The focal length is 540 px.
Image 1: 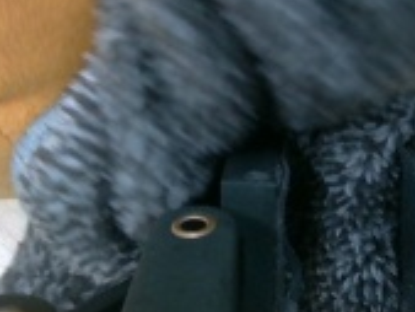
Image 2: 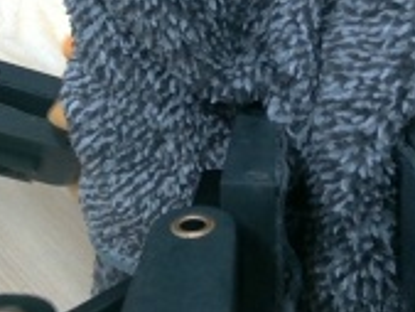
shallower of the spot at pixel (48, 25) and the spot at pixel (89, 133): spot at pixel (89, 133)
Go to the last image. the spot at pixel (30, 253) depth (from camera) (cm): 25.9
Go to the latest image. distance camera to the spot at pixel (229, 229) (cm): 7.0
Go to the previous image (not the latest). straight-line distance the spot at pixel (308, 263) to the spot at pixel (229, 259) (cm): 2.6
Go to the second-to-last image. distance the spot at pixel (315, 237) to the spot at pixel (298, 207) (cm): 0.5
